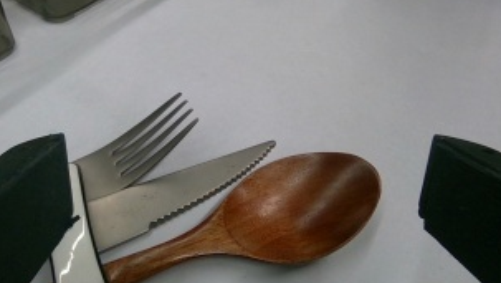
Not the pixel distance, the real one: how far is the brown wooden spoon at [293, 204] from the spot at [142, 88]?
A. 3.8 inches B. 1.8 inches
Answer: A
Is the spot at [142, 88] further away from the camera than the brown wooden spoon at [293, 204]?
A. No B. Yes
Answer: B
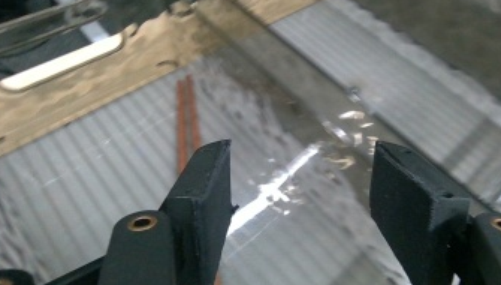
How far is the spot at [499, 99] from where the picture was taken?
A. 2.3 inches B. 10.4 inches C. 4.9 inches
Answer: B
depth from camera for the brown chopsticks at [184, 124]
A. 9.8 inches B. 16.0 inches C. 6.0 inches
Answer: A
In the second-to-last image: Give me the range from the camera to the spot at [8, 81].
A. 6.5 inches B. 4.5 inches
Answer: A
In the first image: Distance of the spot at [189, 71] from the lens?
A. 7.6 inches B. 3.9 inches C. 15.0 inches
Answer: A
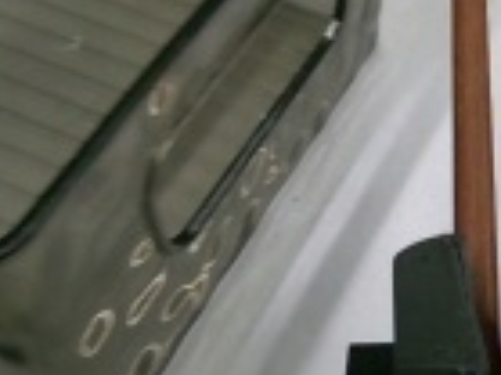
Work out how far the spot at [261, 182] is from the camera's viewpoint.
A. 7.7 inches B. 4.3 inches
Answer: A
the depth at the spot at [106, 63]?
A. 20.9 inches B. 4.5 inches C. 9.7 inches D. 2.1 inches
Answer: C
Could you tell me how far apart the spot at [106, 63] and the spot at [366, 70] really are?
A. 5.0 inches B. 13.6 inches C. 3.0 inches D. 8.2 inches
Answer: C
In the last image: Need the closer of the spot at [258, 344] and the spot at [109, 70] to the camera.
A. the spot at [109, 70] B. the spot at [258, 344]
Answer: B
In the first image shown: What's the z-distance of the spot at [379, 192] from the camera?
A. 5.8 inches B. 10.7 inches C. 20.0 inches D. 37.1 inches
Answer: A
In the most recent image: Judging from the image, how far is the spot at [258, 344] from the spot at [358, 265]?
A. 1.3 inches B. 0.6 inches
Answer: A
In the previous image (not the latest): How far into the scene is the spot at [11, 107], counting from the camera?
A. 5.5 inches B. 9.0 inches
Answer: B
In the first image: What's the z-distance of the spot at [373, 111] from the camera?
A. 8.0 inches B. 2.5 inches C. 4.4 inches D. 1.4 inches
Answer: A
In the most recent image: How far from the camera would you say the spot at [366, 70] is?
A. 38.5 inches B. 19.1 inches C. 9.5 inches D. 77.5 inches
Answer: C
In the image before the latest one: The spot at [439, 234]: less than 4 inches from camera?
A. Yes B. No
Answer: A
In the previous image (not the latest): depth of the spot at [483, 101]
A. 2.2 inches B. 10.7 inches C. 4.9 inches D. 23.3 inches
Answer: B
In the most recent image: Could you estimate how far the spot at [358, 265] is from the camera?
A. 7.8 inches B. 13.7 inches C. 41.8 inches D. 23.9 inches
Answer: A
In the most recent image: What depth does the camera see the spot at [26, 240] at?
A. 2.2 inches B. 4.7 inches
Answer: B
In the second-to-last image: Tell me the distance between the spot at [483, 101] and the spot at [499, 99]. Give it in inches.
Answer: 0.5 inches
